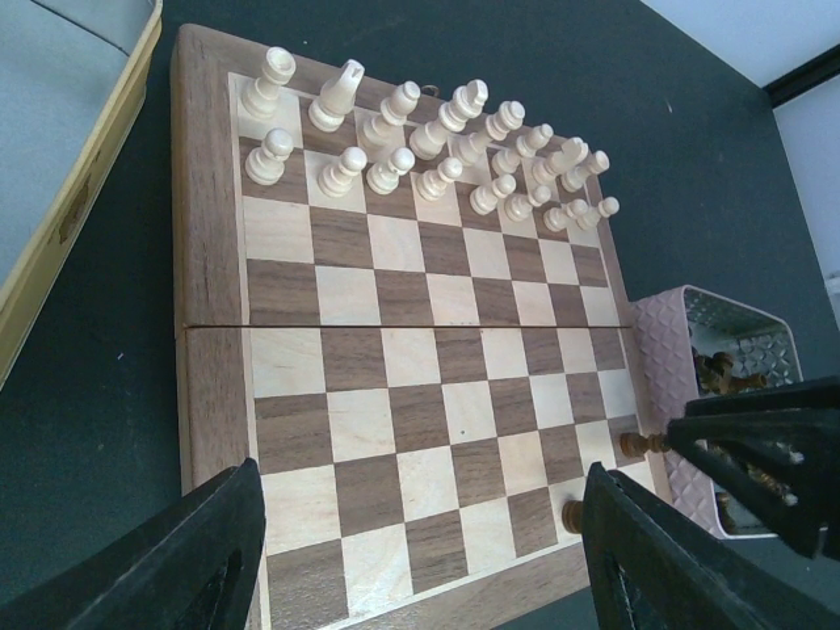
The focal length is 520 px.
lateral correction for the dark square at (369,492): Left.
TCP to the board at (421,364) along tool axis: 14.5 centimetres.
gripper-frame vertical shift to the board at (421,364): Down by 5.7 centimetres.
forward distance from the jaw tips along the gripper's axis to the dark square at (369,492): 9.4 centimetres.
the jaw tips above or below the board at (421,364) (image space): Below.
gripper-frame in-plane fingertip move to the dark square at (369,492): Left by 2.4 centimetres; down by 9.1 centimetres.
